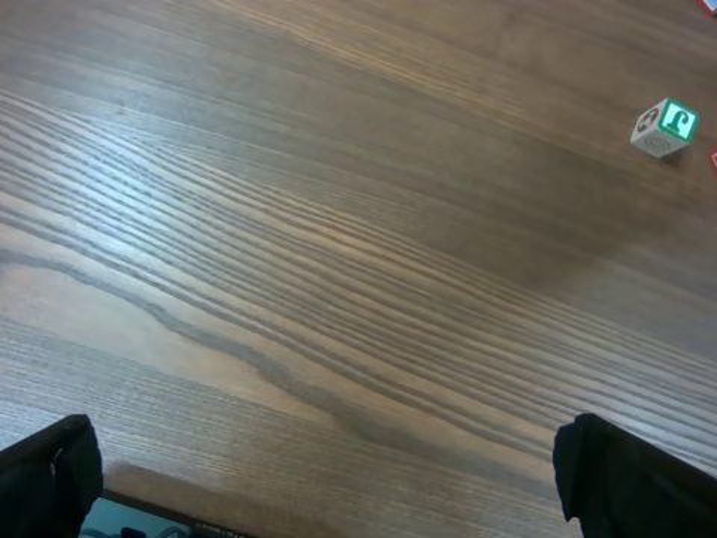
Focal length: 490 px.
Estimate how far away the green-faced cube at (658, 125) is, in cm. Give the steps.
Physical span ≈ 4.2 cm
Opposite edges: (640, 116), (689, 141)
Span in the image = √((689 - 640)² + (141 - 116)²) = 55 px
Distance from the camera = focal length × physical span / span in the image = 490 × 4.2 / 55 = 37.4 cm
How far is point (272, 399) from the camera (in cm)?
33.9
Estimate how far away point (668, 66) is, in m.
0.419
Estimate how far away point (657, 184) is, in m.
0.399
